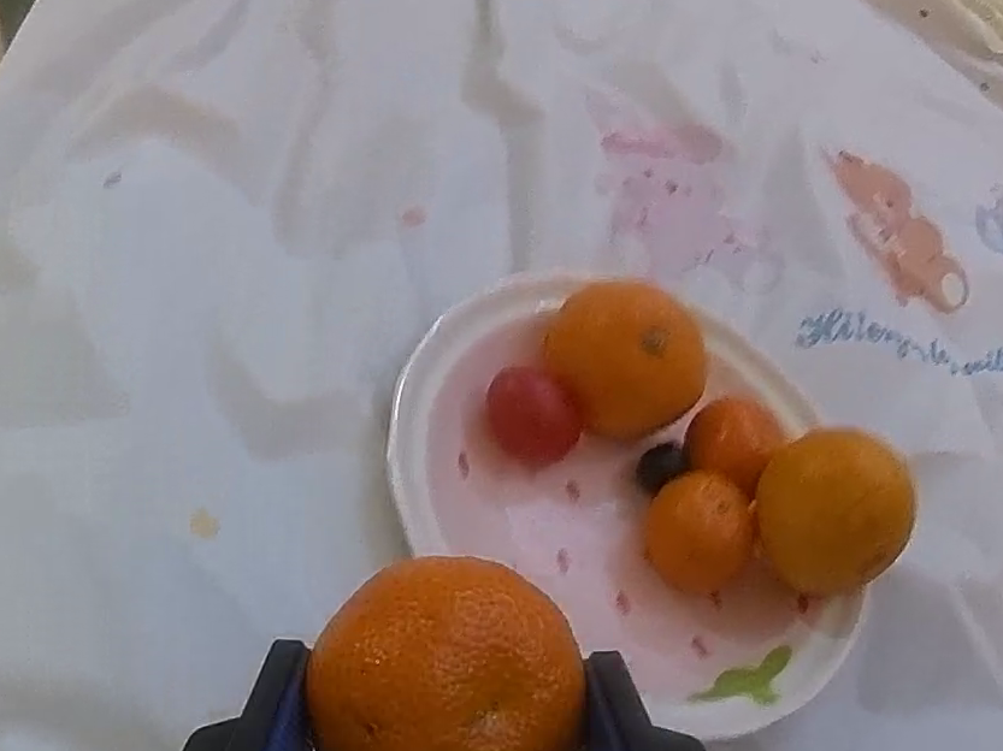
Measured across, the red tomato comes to 4 cm.
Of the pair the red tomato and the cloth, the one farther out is the cloth.
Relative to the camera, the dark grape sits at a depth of 28 cm.
